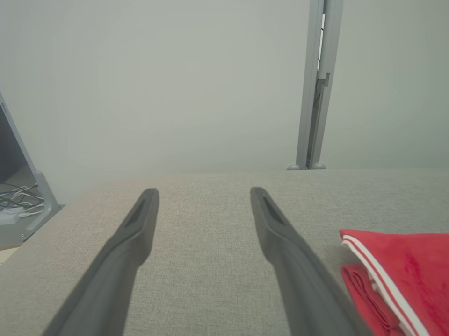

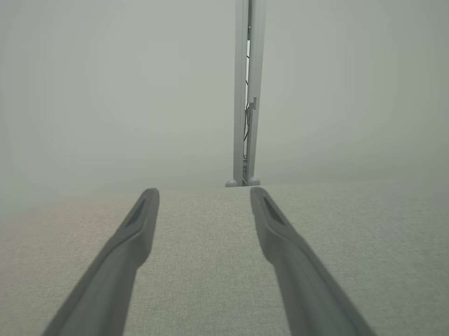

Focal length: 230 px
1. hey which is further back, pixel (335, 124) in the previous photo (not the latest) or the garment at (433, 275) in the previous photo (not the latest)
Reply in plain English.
Pixel (335, 124) in the previous photo (not the latest).
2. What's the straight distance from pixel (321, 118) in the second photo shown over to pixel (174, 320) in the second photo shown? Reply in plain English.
The distance is about 68.2 centimeters.
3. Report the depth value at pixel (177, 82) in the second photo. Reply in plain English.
Looks like 63.3 centimeters.
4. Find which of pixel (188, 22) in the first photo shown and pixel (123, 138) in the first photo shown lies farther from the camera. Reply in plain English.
Pixel (123, 138) in the first photo shown is the farther one.
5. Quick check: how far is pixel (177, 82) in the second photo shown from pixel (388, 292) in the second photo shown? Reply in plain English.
I get 62.0 centimeters.
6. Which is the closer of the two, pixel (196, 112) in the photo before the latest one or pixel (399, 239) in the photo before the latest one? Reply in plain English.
The closer one is pixel (399, 239) in the photo before the latest one.
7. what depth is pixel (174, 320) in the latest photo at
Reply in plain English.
Pixel (174, 320) in the latest photo sits about 21.1 centimeters away.
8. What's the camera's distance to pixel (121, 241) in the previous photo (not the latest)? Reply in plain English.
Close to 6.8 centimeters.
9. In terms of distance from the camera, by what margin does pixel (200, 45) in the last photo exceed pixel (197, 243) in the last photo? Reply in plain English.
About 29.6 centimeters.
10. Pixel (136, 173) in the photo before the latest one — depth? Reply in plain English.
Looks like 79.5 centimeters.
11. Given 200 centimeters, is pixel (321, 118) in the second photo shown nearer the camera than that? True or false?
true
